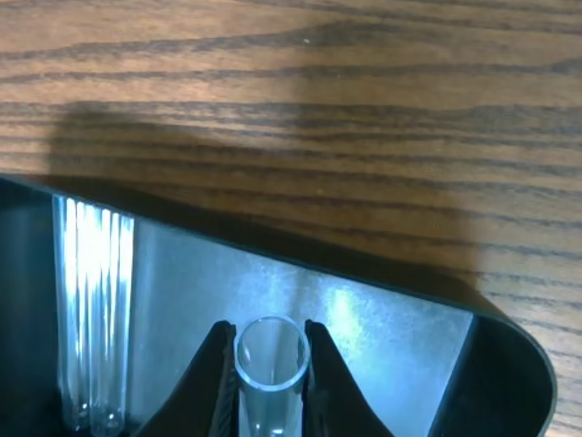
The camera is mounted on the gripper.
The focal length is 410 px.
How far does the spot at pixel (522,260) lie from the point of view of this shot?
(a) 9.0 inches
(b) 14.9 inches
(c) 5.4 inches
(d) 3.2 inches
(c) 5.4 inches

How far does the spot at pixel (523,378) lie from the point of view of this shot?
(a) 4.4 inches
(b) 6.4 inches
(a) 4.4 inches

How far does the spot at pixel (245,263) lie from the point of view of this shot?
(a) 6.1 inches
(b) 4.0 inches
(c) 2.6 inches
(a) 6.1 inches

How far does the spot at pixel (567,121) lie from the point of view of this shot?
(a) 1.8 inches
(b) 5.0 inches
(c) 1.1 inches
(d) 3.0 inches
(b) 5.0 inches

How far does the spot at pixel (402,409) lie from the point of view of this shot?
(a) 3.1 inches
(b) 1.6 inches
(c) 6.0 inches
(c) 6.0 inches

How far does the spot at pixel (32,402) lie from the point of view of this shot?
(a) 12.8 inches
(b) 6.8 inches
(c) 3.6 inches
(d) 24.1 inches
(b) 6.8 inches

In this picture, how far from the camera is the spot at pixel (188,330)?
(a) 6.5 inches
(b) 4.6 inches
(a) 6.5 inches

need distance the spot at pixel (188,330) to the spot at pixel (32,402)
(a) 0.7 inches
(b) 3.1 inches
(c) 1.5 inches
(b) 3.1 inches

